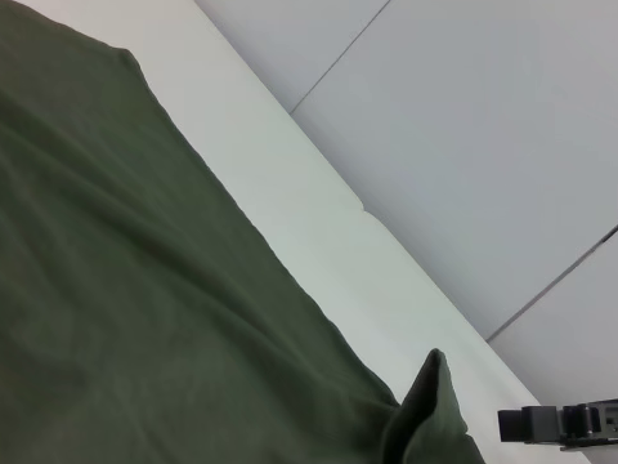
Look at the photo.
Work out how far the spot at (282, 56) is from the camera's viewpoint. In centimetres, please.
104.8 centimetres
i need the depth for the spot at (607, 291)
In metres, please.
0.852 metres
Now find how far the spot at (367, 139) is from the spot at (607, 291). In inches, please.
13.1 inches
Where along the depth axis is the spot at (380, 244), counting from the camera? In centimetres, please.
85.0 centimetres
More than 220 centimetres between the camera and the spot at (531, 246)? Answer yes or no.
no
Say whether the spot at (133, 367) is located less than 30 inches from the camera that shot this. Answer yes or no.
yes
